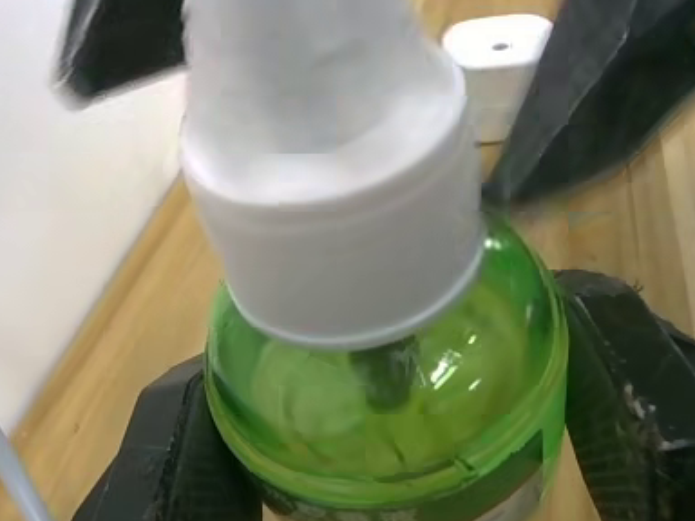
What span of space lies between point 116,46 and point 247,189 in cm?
5.6

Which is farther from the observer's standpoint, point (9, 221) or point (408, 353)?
point (9, 221)

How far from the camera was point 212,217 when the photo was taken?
6.4 centimetres

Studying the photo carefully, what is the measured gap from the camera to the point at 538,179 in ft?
0.233

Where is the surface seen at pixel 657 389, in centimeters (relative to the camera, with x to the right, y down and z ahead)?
(3.0, 1.3, 6.9)

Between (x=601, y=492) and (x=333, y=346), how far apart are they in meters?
0.037

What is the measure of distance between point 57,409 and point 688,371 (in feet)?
0.685

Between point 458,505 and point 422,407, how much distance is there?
0.012 metres

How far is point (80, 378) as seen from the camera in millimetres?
240

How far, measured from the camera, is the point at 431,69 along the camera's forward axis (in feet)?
0.205

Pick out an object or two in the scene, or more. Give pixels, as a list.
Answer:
- white mosquito repellent heater (500, 53)

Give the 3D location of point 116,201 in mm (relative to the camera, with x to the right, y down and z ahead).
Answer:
(-88, -22, 273)

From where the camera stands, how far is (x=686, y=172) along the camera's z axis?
1.120 ft

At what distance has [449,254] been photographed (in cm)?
6.5

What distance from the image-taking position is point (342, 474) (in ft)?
0.237

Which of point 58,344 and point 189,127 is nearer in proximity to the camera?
point 189,127

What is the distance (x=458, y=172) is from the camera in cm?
6.3
